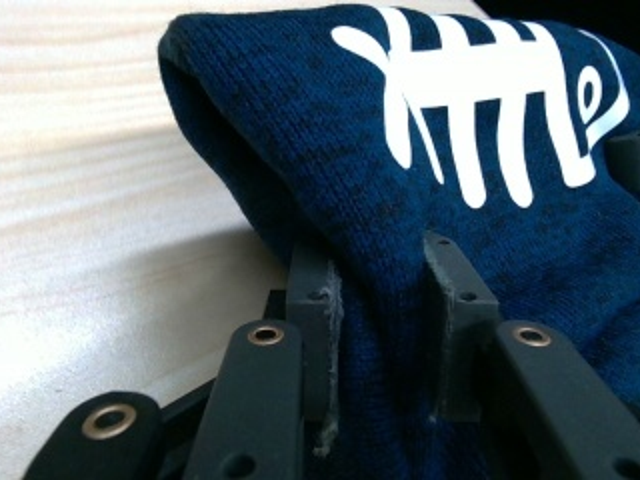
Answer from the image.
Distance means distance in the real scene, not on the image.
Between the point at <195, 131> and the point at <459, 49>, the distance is 7.5 centimeters.
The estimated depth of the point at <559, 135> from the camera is 15.3 centimeters.
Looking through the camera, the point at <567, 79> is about 15.3 centimeters away.
